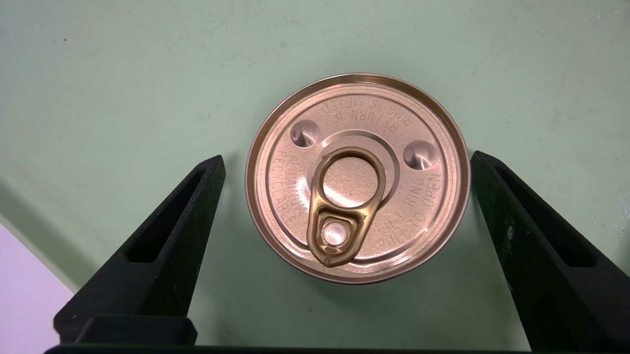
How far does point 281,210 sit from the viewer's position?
9.6 centimetres

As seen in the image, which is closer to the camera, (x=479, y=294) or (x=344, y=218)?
(x=344, y=218)

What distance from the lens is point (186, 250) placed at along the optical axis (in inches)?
3.33

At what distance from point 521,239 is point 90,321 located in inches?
3.87

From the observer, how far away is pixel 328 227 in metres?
0.09

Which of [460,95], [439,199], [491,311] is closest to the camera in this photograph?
[439,199]

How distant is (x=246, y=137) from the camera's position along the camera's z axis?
0.15m

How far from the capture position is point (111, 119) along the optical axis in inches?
6.37

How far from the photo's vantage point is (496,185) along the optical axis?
0.10 metres

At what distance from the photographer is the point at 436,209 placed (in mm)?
90

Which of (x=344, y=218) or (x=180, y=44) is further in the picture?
(x=180, y=44)

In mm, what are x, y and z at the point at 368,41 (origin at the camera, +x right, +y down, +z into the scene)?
(25, -66, 152)

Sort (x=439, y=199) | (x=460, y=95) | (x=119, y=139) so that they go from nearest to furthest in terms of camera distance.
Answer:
(x=439, y=199)
(x=460, y=95)
(x=119, y=139)

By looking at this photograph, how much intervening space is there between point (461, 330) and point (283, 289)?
0.215 ft

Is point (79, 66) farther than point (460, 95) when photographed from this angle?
Yes

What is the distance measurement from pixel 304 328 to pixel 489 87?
0.12 m

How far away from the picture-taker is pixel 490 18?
14.6 centimetres

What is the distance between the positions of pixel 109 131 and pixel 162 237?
106 millimetres

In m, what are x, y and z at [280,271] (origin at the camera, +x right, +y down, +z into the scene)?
(-0.015, 0.037, 0.126)

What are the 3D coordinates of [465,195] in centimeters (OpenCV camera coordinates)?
(4.1, 0.5, 8.9)

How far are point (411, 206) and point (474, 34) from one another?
0.332 ft

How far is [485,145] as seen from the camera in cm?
12.9
